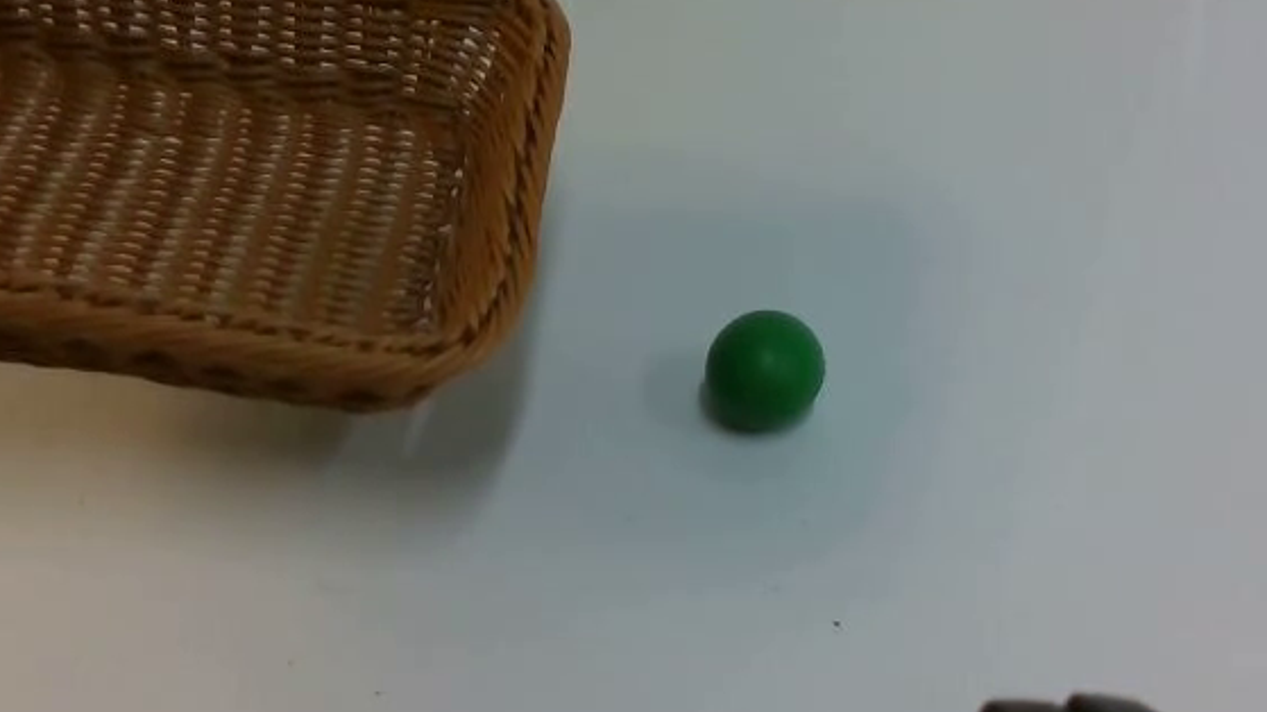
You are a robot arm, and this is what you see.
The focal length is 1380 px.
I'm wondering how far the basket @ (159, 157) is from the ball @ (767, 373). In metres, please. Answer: roughly 0.28 metres
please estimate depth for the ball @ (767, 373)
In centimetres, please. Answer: roughly 50 centimetres
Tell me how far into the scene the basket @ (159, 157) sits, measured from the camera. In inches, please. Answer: roughly 24 inches
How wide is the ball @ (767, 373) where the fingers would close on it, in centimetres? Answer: roughly 4 centimetres
